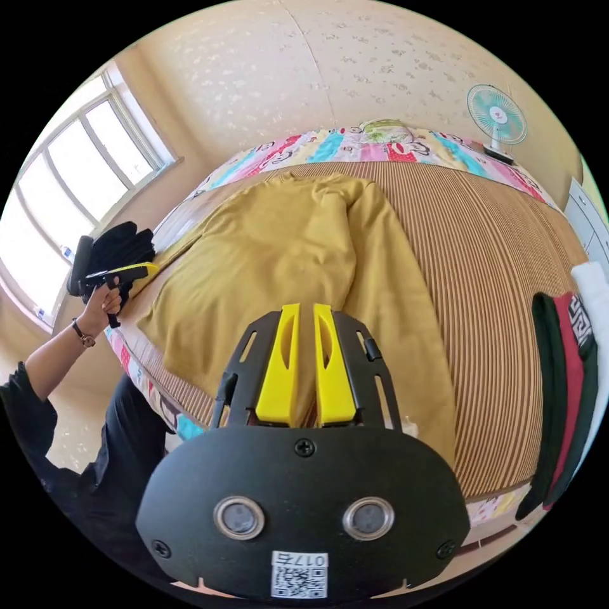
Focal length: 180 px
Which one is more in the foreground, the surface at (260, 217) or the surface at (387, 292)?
The surface at (387, 292) is nearer the lens.
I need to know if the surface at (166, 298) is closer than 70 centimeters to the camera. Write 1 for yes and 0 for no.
1
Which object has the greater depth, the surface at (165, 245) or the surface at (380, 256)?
The surface at (165, 245) sits farther back.
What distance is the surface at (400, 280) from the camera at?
Depth: 25.7 centimeters.
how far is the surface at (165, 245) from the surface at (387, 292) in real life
I'd say 95.5 centimeters.
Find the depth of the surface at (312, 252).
Estimated at 32.4 centimeters.
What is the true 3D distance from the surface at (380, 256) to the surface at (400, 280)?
Best guess: 5.6 centimeters.
